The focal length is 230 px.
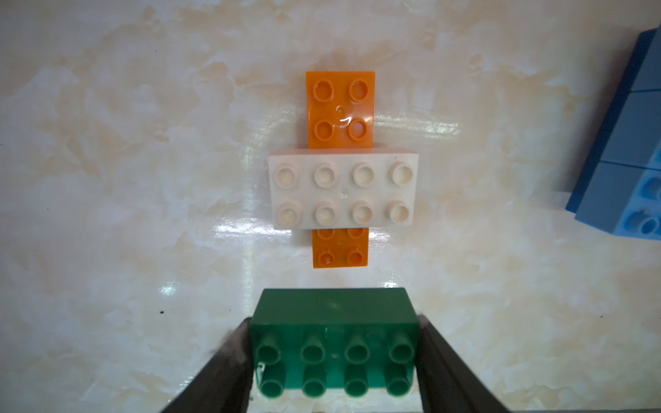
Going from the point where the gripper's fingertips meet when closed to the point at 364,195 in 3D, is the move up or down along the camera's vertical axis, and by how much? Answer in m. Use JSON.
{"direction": "up", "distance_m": 0.053}

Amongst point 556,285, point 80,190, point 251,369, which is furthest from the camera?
point 556,285

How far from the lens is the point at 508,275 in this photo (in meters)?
0.165

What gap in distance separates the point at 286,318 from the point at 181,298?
11.8 cm

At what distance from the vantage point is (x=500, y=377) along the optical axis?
19.4cm

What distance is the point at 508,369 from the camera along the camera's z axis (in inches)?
7.56

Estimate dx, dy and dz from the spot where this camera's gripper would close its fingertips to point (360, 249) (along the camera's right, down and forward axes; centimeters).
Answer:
(1.6, -2.6, 3.1)

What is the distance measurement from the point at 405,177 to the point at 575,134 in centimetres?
12.7

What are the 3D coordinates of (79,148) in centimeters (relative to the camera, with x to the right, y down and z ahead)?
(-13.7, -2.7, 12.5)

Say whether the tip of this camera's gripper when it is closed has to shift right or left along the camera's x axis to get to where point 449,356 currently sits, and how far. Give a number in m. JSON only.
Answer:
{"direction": "right", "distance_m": 0.032}

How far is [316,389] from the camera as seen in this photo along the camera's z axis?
0.080 metres

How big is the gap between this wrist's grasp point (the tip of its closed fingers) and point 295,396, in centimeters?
13.8

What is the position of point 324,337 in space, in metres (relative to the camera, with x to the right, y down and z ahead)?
(-0.002, 0.042, 0.076)

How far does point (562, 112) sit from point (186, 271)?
248mm

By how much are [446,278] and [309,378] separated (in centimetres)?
12.4

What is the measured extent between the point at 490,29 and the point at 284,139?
12.2cm

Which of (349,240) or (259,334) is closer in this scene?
(259,334)

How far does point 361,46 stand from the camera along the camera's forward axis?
12.0 centimetres

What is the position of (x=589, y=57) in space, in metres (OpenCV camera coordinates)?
(0.144, -0.075, 0.128)

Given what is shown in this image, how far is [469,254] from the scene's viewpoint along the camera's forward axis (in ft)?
0.521

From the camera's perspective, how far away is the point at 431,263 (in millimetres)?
159

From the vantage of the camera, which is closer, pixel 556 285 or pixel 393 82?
pixel 393 82

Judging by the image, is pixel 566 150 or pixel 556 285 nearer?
pixel 566 150

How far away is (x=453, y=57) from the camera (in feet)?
0.407

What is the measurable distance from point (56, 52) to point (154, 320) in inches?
5.98

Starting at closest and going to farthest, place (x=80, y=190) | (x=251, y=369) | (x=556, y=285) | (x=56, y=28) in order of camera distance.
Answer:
(x=251, y=369)
(x=56, y=28)
(x=80, y=190)
(x=556, y=285)

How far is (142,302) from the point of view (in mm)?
154
